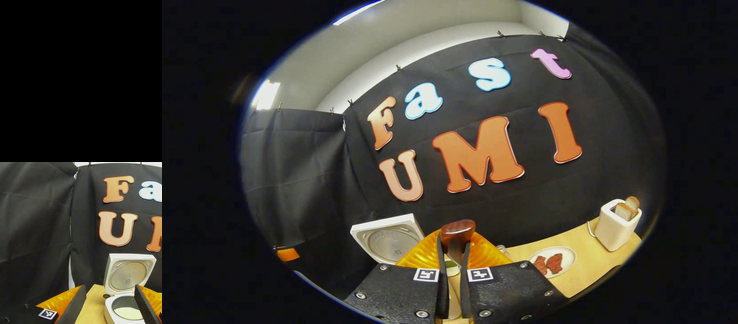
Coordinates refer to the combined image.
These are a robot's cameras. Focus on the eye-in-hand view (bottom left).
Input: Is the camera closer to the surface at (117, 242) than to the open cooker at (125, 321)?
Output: No.
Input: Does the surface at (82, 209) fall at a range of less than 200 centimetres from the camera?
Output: Yes.
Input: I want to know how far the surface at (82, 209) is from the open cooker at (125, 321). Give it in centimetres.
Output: ~100.6 centimetres.
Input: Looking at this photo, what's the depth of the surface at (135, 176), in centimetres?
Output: ~67.1 centimetres.
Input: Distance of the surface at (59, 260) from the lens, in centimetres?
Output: ~91.9 centimetres.
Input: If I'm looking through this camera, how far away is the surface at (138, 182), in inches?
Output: ~26.2 inches.
